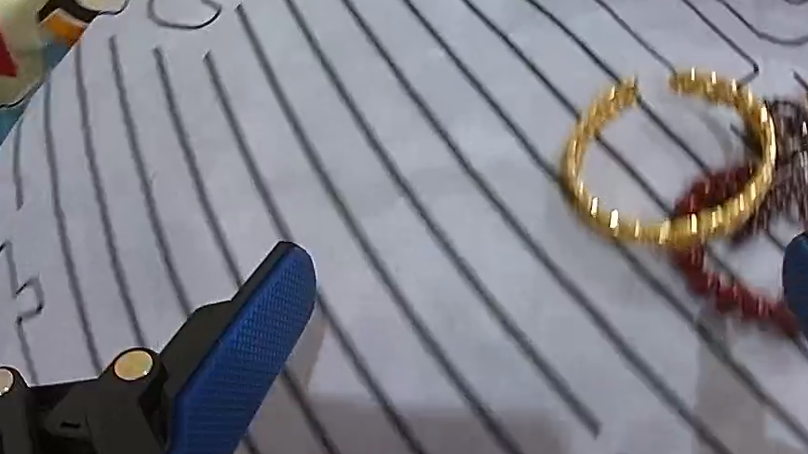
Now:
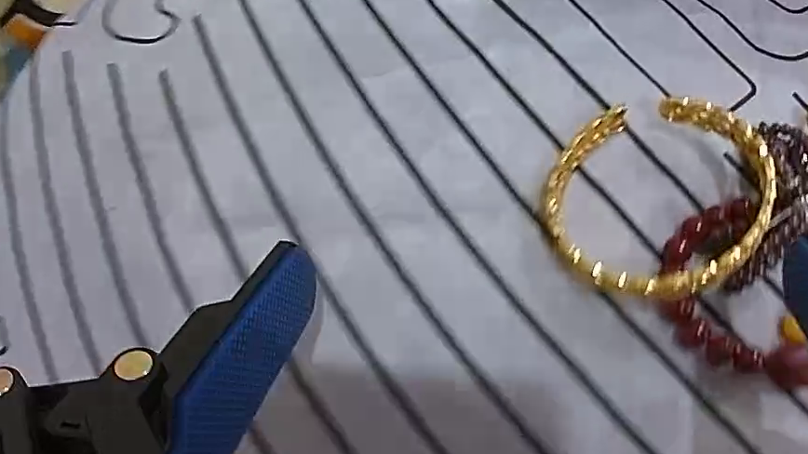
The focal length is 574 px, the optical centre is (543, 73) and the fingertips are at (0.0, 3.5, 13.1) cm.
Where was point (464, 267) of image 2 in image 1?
[493, 224]
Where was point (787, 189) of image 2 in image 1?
[787, 151]
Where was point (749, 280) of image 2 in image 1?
[754, 232]
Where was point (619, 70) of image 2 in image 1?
[632, 51]
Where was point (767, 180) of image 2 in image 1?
[768, 142]
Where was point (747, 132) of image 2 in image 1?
[749, 100]
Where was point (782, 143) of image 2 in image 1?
[782, 115]
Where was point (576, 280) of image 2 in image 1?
[595, 233]
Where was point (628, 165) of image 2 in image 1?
[640, 133]
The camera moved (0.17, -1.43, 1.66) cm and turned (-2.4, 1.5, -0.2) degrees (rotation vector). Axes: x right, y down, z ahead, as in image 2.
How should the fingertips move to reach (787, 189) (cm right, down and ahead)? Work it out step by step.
In image 1: (787, 151)
Lens distortion: large, but it has little effect on this depth
Without the rotation = (787, 151) rotated by (2.4, -1.5, 0.2) degrees = (768, 127)
Parallax in y = 127 - 189 = -62 px
Pixels from centre = 127 - 73 = 54 px
Depth = (focal length * move down - pixels from centre * move ahead) / parallax = (574 * (-1.43) - 54 * 1.66) / (-62) = (-820.82 - 89.64) / (-62) = -910.46 / (-62) = 14.7 cm
Right of the camera ≈ 6.8 cm
Down from the camera ≈ 3.2 cm
Offset = (right, down, depth) - fingertips = (6.8, 3.2, 14.7) - (0.0, 3.5, 13.1) = (6.8, -0.3, 1.6) cm
Would the fingertips close on that exact spot? no
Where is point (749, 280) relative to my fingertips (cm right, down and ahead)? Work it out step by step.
In image 1: (754, 232)
Lens distortion: too large to triangulate
Depth ≈ 13.6 cm
Right of the camera ≈ 5.4 cm
Down from the camera ≈ 5.4 cm
Offset = (right, down, depth) - fingertips = (5.4, 5.4, 13.6) - (0.0, 3.5, 13.1) = (5.4, 1.9, 0.5) cm
Would the fingertips close on that exact spot? no
